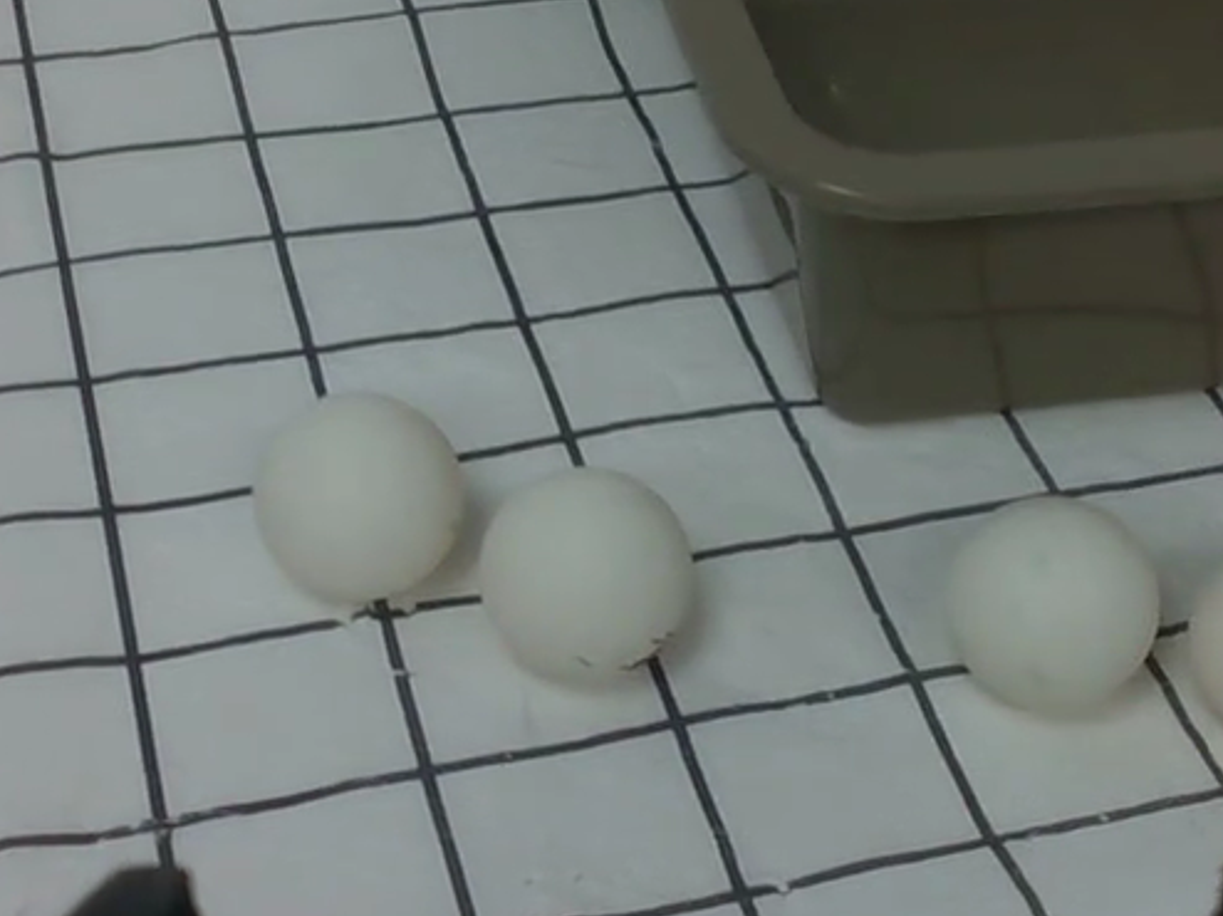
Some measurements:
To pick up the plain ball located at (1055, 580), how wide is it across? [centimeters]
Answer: ~3.9 cm
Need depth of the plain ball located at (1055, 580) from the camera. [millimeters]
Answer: ~414 mm
